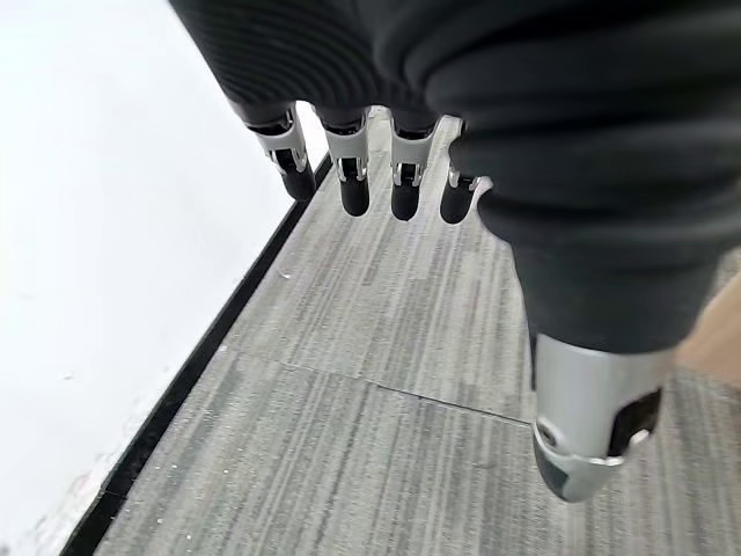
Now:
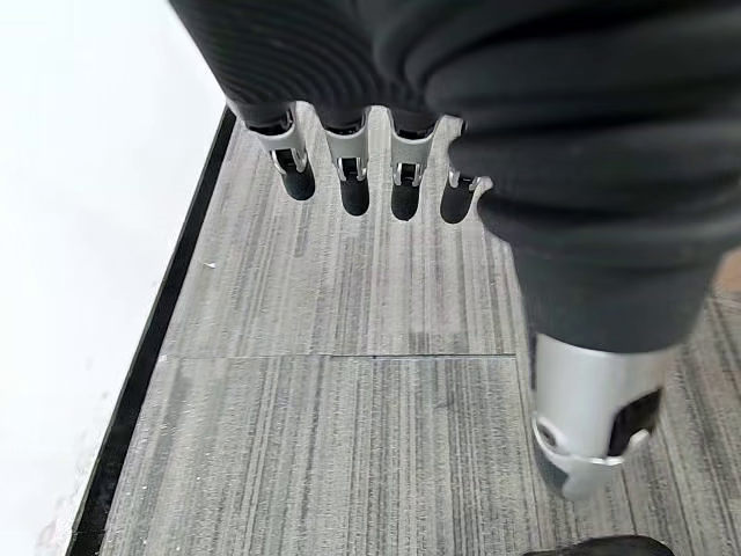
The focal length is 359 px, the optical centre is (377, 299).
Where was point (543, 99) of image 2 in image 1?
on the gripper
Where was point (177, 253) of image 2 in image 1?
[260, 259]
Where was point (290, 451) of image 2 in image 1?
[318, 469]
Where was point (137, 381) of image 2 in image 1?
[196, 364]
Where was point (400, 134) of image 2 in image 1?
on the gripper
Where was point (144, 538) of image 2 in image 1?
[160, 516]
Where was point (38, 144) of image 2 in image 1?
[183, 142]
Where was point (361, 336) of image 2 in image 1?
[411, 374]
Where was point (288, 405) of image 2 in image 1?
[327, 423]
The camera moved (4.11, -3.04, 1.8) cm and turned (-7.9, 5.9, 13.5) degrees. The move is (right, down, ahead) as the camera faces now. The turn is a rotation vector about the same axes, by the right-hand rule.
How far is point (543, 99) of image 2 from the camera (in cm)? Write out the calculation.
Match in image 1: it moves with the camera, so can't triangulate
Depth ≈ 5.1 cm
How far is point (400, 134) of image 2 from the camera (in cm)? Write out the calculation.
Match in image 1: it moves with the camera, so can't triangulate
Depth ≈ 13.0 cm
